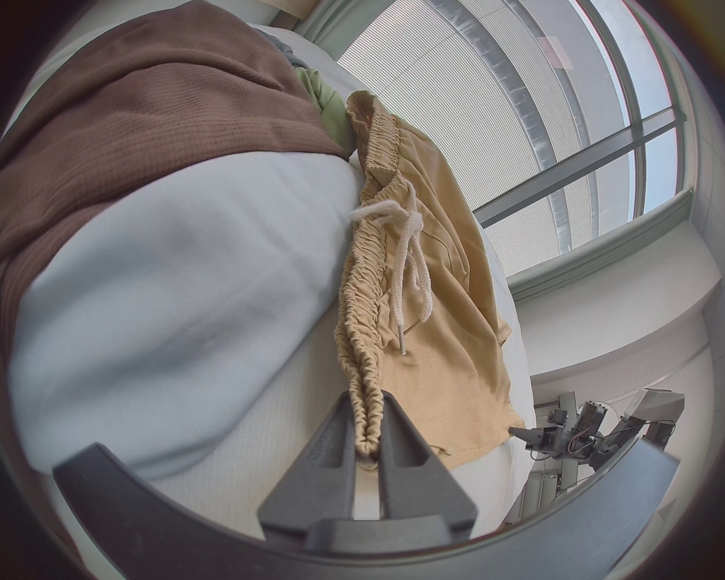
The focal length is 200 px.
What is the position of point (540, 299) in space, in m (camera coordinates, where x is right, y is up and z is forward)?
(1.792, -0.088, 1.551)

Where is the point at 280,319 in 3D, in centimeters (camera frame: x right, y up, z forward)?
(-3.7, -1.3, 8.5)

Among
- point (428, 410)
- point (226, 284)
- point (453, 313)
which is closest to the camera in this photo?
point (226, 284)

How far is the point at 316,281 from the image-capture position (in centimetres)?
10.5

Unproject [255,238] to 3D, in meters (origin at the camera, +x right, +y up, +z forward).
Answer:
(-0.042, 0.021, 0.070)

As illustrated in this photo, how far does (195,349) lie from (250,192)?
2.51 inches

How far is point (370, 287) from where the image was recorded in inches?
4.27

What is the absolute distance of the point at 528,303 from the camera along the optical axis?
64.24 inches

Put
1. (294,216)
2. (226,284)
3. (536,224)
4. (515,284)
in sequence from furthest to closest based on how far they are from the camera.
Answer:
(515,284)
(536,224)
(294,216)
(226,284)

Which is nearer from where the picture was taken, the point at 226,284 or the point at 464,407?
the point at 226,284

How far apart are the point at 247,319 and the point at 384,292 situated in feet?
0.254

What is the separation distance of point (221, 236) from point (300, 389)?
8.1 cm

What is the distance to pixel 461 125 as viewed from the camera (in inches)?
32.41

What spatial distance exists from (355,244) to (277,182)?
0.179 feet

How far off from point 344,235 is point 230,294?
0.258 ft

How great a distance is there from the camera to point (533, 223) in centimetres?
114.4

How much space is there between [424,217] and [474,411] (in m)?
0.234

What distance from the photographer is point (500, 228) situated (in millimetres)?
1250

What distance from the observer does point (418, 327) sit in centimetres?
15.7

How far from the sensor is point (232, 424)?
6.3 cm

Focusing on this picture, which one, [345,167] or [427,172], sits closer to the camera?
[345,167]

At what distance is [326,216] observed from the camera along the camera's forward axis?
4.36 inches

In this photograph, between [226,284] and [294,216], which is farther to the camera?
[294,216]
